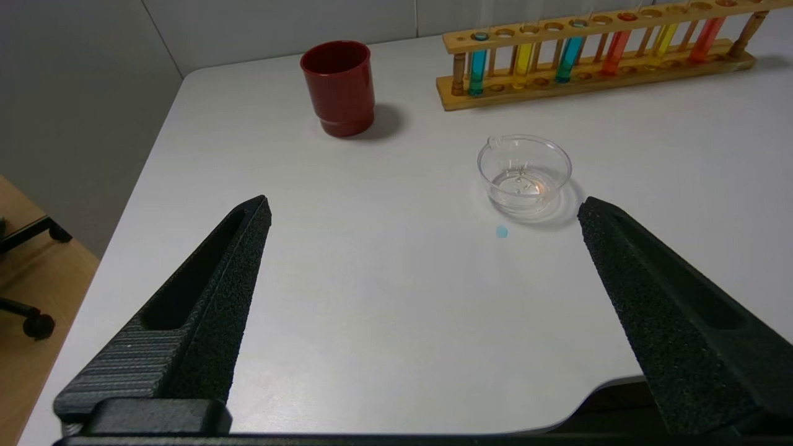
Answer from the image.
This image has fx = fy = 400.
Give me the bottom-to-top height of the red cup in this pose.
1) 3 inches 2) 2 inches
1
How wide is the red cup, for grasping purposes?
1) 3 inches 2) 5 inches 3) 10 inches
1
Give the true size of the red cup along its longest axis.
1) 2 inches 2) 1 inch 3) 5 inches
3
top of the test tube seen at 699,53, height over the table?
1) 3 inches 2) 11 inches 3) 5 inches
1
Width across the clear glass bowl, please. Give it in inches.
3 inches
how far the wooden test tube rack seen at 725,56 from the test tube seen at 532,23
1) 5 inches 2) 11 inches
2
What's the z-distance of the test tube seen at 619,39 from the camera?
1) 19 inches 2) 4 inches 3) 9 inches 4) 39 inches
1
